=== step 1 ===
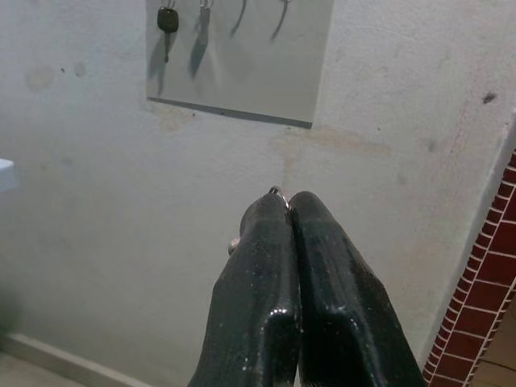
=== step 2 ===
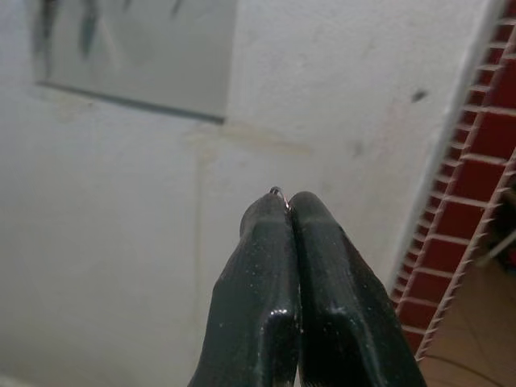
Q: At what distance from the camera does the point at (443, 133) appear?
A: 343 millimeters.
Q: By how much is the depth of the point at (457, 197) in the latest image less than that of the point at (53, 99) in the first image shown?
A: 286 millimeters.
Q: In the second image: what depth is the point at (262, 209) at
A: 85 millimeters.
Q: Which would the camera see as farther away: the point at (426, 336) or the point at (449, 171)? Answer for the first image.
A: The point at (426, 336).
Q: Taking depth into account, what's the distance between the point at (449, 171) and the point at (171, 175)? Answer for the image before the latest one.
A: 446 millimeters.
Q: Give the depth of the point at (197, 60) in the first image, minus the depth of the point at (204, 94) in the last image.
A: 104 millimeters.
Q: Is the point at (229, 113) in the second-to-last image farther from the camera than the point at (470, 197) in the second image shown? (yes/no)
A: Yes.
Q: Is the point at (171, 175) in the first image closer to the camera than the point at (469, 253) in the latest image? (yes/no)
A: No.
